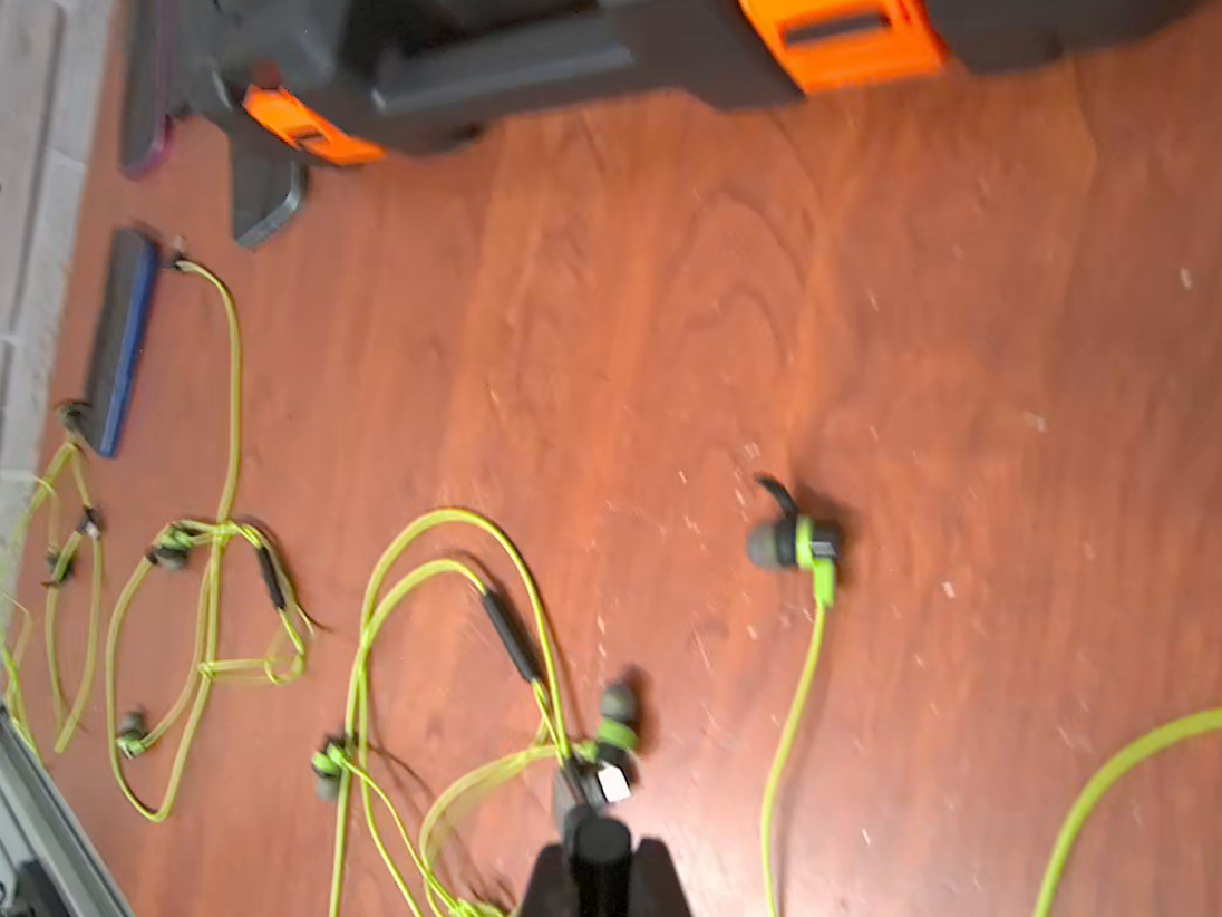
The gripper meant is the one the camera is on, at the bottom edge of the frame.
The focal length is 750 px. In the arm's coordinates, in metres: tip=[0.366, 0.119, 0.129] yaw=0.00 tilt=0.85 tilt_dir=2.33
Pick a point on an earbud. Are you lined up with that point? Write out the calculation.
Earbud: at (791, 541)
Spot straight below the gripper: (901, 727)
Gap right in the picture ≈ -0.024 m
Gap up in the picture ≈ 0.043 m
Picture right, in the arm's axes = (cos(yaw), sin(yaw)) = (cos(0.00), sin(0.00)) = (1.000, 0.000)
Picture up, in the arm's axes = (-sin(yaw), cos(yaw)) = (0.000, 1.000)
Move = gap right * picture right + gap up * picture up = -0.024 * (1.000, 0.000) + 0.043 * (0.000, 1.000) = (-0.024, 0.043) m
New position = tip + move = (0.366, 0.119) + (-0.024, 0.043) = (0.342, 0.162) m
Distance to move = sqrt((-0.024)^2 + 0.043^2) = 0.049 m
Lined up (within 0.02 m)? 0.049 >= 0.02, so no
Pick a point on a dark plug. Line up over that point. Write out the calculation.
Dark plug: at (601, 893)
Spot straight below the gripper: (901, 727)
Gap right in the picture ≈ 0.007 m (measured parallel to the ground, though from here the point appears left of the landing spot)
Gap up in the picture ≈ 0.005 m (measured parallel to the ground, though from here the point appears below the landing spot)
Picture right, in the arm's axes = (cos(yaw), sin(yaw)) = (cos(0.00), sin(0.00)) = (1.000, 0.000)
Picture up, in the arm's axes = (-sin(yaw), cos(yaw)) = (0.000, 1.000)
Move = gap right * picture right + gap up * picture up = 0.007 * (1.000, 0.000) + 0.005 * (0.000, 1.000) = (0.007, 0.005) m
New position = tip + move = (0.366, 0.119) + (0.007, 0.005) = (0.373, 0.124) m
Distance to move = sqrt(0.007^2 + 0.005^2) = 0.009 m
Lined up before the move (within 0.02 m)? 0.009 < 0.02, so yes
